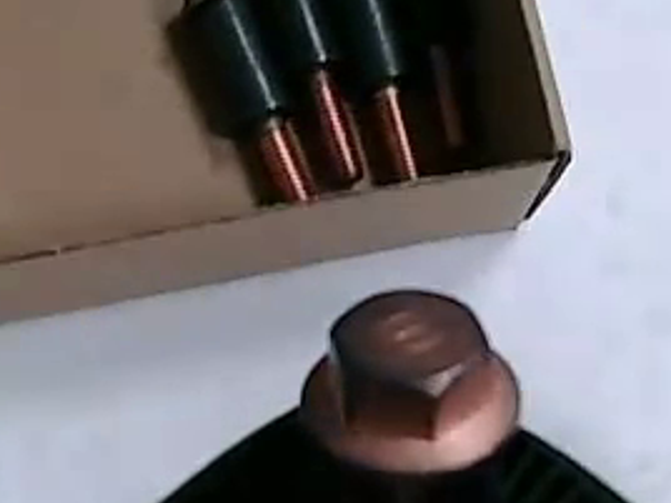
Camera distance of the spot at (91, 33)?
13.2 in, roughly.
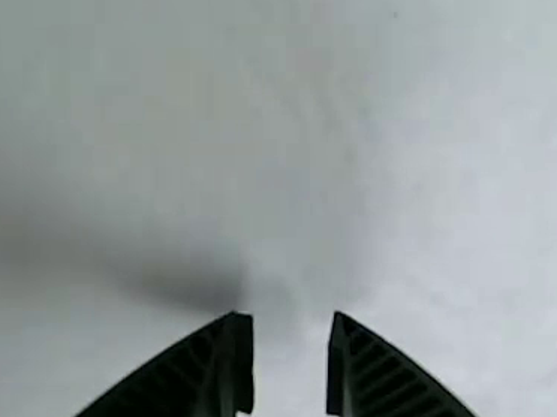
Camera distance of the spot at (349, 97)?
5.5 in, roughly.
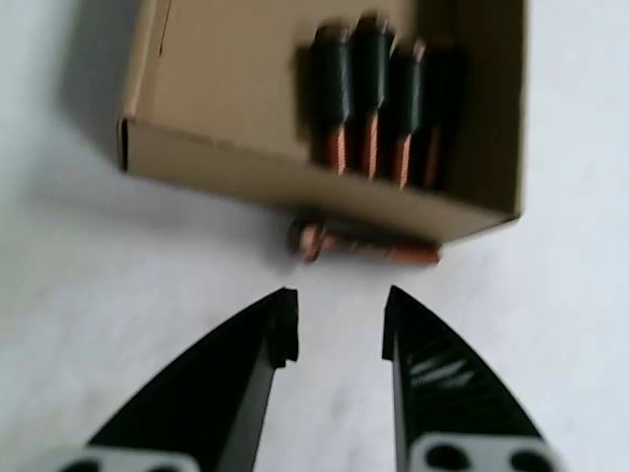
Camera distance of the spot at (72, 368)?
6.8 in, roughly.
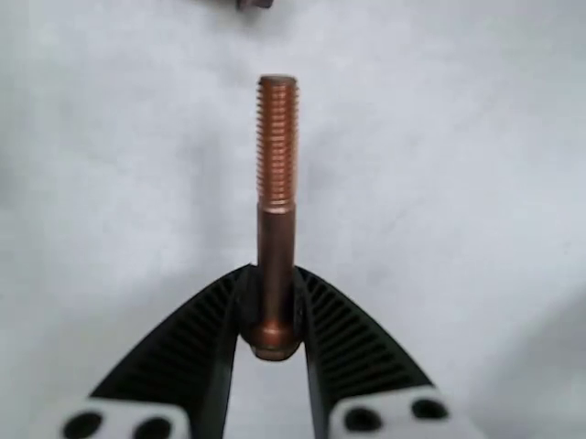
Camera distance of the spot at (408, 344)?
7.4 in, roughly.
